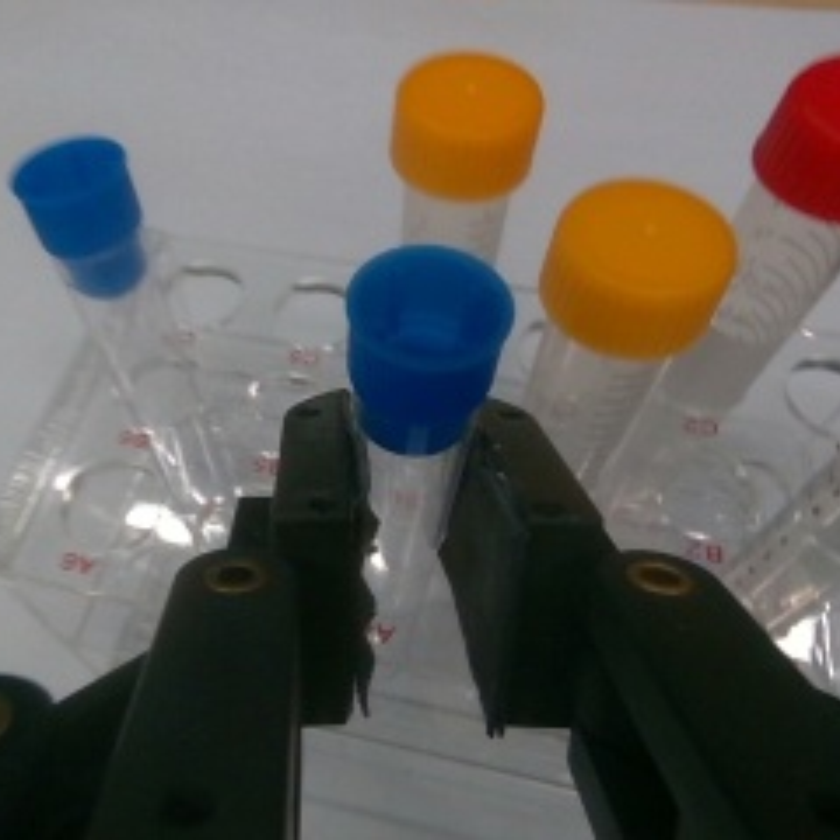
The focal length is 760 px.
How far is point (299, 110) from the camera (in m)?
0.300
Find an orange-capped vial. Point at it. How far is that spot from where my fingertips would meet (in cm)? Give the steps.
Where the fingertips would meet: pixel (387, 463), depth ≈ 11.2 cm
Orange-capped vial: pixel (470, 99), depth ≈ 10.4 cm
Ahead = object depth − fingertip depth = 10.4 − 11.2 = -0.8 cm
Right of the fingertips ≈ 1.1 cm
Down from the fingertips ≈ -5.0 cm
Straight-line distance = √(ahead² + right² + down²) = √((-0.8)² + 1.1² + (-5.0)²) = 5.2 cm
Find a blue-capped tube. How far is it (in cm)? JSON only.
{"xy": [428, 302], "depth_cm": 7.0}
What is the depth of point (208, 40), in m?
0.330
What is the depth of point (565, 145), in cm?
28.2
